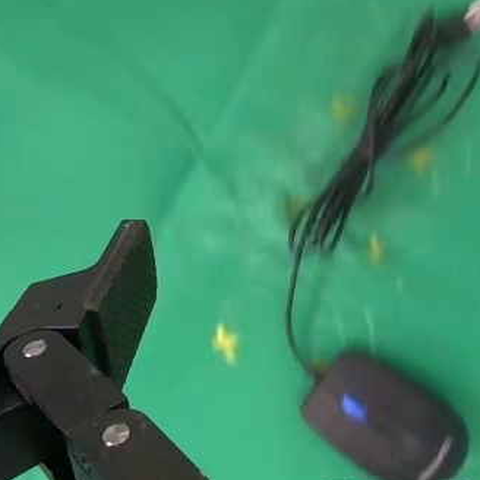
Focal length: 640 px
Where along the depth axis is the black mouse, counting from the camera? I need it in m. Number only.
0.358
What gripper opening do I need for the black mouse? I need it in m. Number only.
0.056
